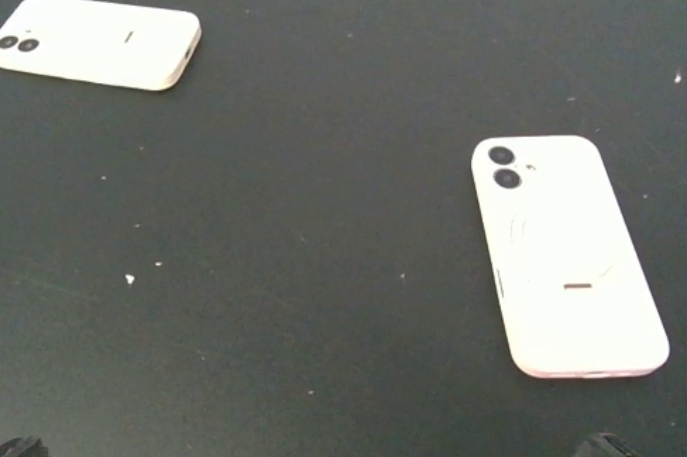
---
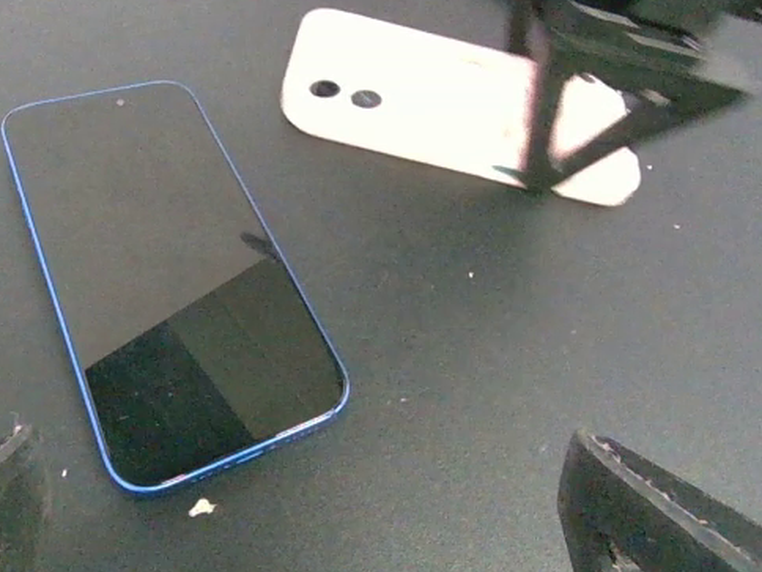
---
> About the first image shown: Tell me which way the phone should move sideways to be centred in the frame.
left
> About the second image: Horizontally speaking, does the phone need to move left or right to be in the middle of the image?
right
